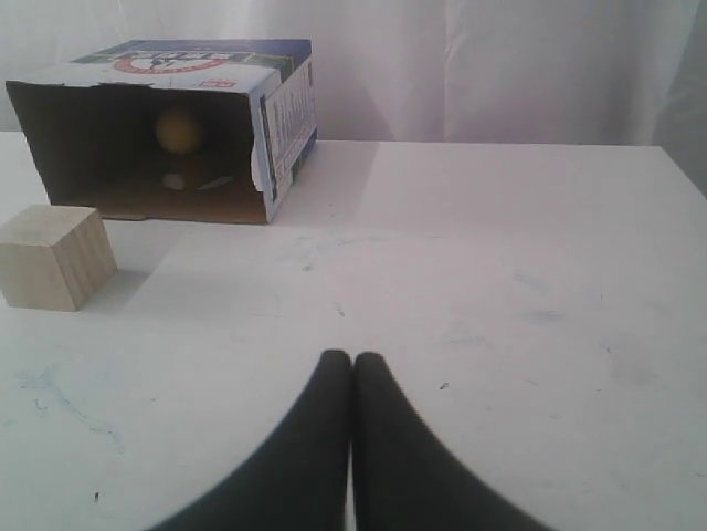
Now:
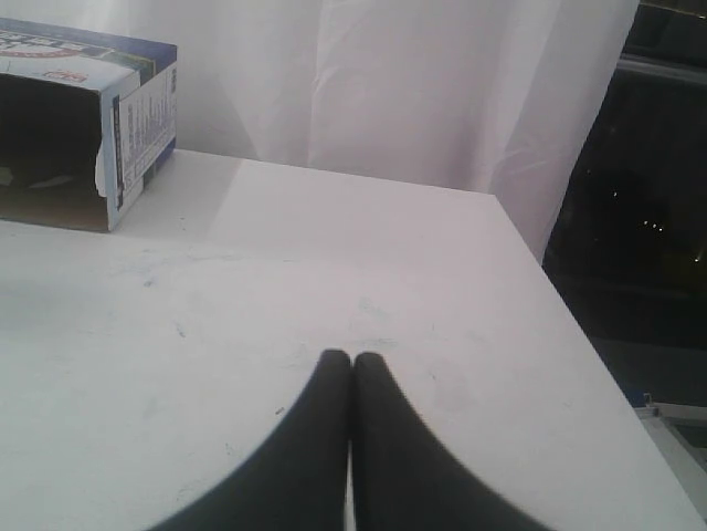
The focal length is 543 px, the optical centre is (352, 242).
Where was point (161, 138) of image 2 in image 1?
[304, 131]
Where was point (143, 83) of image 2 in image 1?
[283, 80]
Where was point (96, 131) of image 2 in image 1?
[248, 131]
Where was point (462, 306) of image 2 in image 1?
[633, 273]
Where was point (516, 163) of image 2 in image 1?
[685, 107]
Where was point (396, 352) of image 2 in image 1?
[559, 325]
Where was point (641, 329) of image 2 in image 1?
out of view
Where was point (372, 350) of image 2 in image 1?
[534, 323]
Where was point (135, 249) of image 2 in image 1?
[291, 237]
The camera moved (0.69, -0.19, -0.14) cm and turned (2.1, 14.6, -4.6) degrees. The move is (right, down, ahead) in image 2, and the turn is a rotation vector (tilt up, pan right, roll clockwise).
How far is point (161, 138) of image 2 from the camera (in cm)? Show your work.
Match in image 1: (304, 131)
Lens distortion: small
Without the rotation = (304, 131) rotated by (-2.1, -14.6, 4.6) degrees = (168, 137)
Disparity in x = 168 - 161 = 7 px, too small to triangulate
Estimated depth ≈ 62.8 cm
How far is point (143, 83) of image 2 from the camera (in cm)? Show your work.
Match in image 1: (283, 80)
Lens distortion: small
Without the rotation = (283, 80) rotated by (-2.1, -14.6, 4.6) degrees = (150, 81)
Disparity in x = 150 - 143 = 7 px, too small to triangulate
Estimated depth ≈ 53.8 cm
